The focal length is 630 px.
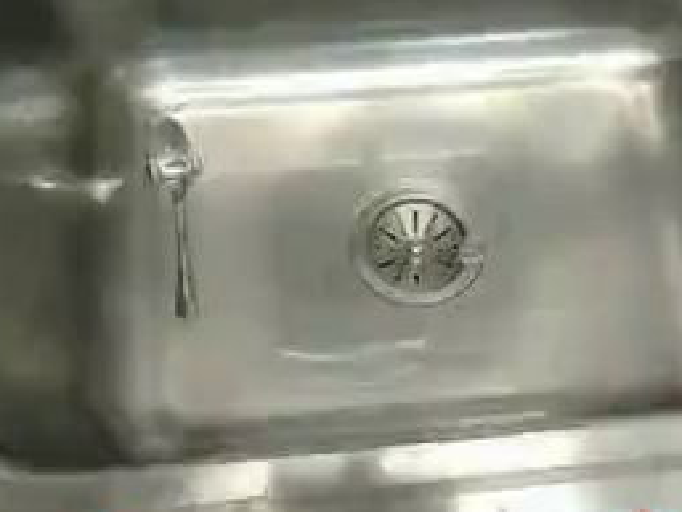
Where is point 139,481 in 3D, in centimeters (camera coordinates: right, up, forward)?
(-8.6, -9.6, 26.3)

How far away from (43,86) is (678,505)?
1.495ft

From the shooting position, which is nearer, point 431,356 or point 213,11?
point 431,356

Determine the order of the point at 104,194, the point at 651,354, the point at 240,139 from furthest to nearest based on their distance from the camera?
the point at 240,139 > the point at 104,194 > the point at 651,354

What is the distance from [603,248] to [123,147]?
1.321ft

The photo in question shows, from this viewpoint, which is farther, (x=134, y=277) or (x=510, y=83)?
(x=510, y=83)

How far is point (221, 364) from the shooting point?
49.6cm

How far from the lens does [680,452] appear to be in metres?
0.260

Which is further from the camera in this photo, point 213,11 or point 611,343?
point 213,11

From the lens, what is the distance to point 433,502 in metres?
0.254

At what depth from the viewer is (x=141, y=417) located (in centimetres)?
46.9

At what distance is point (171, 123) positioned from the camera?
57.2cm

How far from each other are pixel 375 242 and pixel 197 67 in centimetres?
21.0

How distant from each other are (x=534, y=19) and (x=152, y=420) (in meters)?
0.461

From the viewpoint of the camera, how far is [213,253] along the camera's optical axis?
539mm

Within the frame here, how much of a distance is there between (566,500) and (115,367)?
1.132 feet

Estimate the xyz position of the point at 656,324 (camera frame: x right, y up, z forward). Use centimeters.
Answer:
(25.1, -5.4, 49.1)

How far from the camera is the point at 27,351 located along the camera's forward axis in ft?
1.256

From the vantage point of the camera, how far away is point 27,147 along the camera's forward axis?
433mm

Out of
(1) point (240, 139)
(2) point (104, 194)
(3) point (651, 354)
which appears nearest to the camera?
(3) point (651, 354)

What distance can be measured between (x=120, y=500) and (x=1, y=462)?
2.24 inches

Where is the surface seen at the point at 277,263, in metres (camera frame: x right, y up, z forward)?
(-0.052, -0.009, 0.535)

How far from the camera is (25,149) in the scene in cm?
42.9
